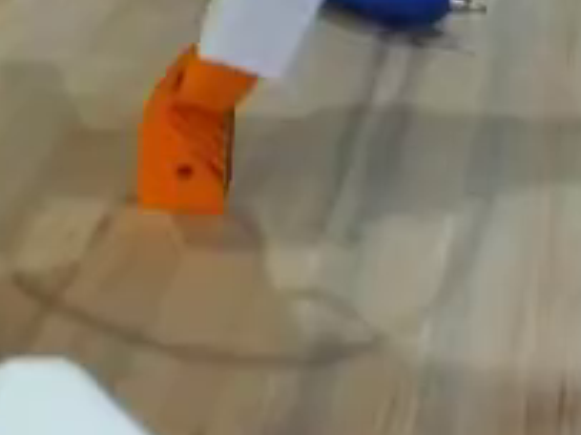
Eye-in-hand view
Which is further off, the surface at column 173, row 384 or the surface at column 104, row 38? Return JSON.
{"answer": "surface at column 104, row 38"}
Which of the surface at column 565, row 221 and the surface at column 553, row 419 is at the front, depth-wise? Return JSON.
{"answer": "surface at column 553, row 419"}
is the surface at column 38, row 224 more distant from the lens than the surface at column 187, row 18
Return JSON.
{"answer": false}
Let me know the depth of the surface at column 118, row 75. [cm] Return JSON.
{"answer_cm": 56.1}
